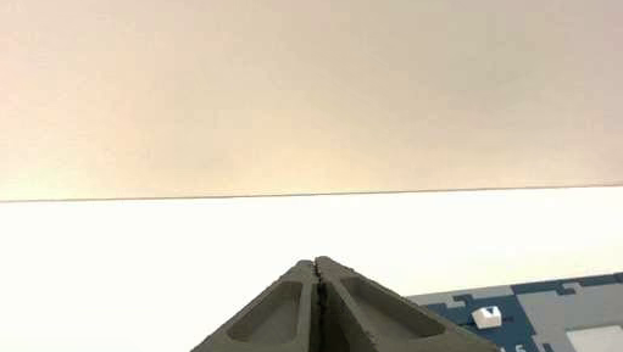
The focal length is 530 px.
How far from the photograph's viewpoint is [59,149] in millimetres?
484

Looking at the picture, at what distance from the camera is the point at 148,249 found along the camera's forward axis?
49.9cm

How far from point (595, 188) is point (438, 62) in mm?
281

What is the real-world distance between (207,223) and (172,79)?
151 millimetres

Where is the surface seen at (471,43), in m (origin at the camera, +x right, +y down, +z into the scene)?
(0.140, -0.118, 0.479)

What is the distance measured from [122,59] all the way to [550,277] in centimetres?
44.1

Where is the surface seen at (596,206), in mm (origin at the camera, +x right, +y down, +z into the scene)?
(317, 34, 606)

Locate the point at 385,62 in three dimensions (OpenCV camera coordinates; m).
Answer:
(0.065, -0.101, 0.478)

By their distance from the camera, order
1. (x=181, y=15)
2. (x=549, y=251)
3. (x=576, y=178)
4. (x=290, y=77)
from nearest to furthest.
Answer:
(x=181, y=15) < (x=290, y=77) < (x=549, y=251) < (x=576, y=178)

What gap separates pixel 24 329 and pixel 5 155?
0.544ft

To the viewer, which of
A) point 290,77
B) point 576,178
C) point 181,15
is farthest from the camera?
point 576,178

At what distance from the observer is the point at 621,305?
446mm

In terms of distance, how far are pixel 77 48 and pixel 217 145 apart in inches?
5.96

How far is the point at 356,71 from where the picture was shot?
47.9 cm

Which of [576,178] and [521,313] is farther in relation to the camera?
[576,178]

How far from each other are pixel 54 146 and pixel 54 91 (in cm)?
6.0

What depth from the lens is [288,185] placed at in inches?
21.90

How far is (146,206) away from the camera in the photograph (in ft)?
1.76

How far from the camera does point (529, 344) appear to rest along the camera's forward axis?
40.9 centimetres

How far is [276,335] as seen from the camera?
0.295ft

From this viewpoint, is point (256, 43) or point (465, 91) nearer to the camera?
point (256, 43)

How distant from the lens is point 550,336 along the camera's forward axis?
0.42m

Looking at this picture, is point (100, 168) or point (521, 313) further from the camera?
point (100, 168)
